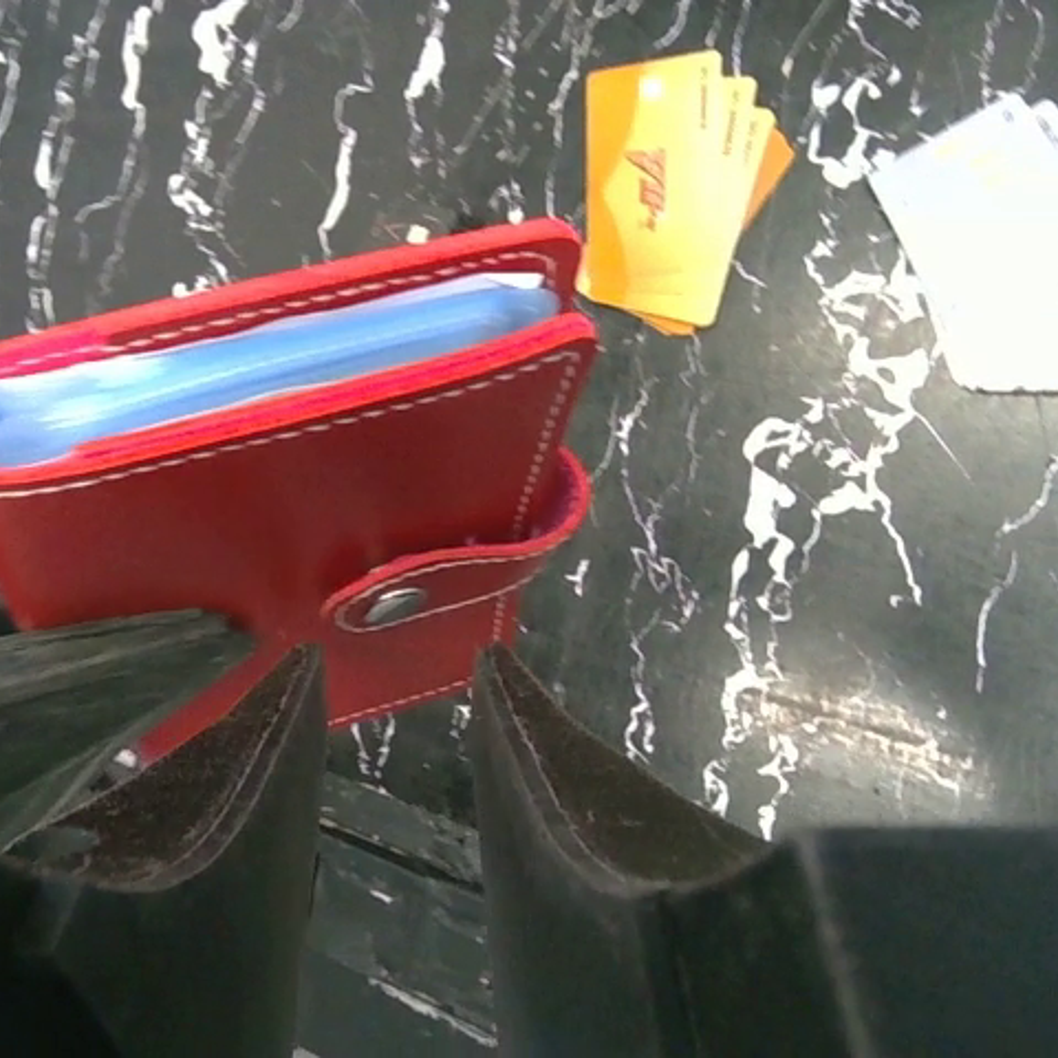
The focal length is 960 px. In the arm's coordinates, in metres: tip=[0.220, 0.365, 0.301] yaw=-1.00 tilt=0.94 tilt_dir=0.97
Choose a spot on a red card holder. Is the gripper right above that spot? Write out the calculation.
Red card holder: at (349, 512)
Where the gripper would land: (431, 649)
Offset right in the picture ≈ 0.006 m, after correcting for the viewing angle (in raw pixels, the point is left of the landing spot)
Offset up in the picture ≈ 0.024 m
Picture right, in the arm's axes = (cos(yaw), sin(yaw)) = (cos(-1.00), sin(-1.00)) = (0.540, -0.841)
Picture up, in the arm's axes = (-sin(yaw), cos(yaw)) = (0.841, 0.540)
Move = offset right * picture right + offset up * picture up = 0.006 * (0.540, -0.841) + 0.024 * (0.841, 0.540) = (0.023, 0.008) m
New position = tip + move = (0.220, 0.365) + (0.023, 0.008) = (0.243, 0.373) m
Distance to move = sqrt(0.023^2 + 0.008^2) = 0.024 m
Lined up (within 0.02 m)? 0.024 >= 0.02, so no
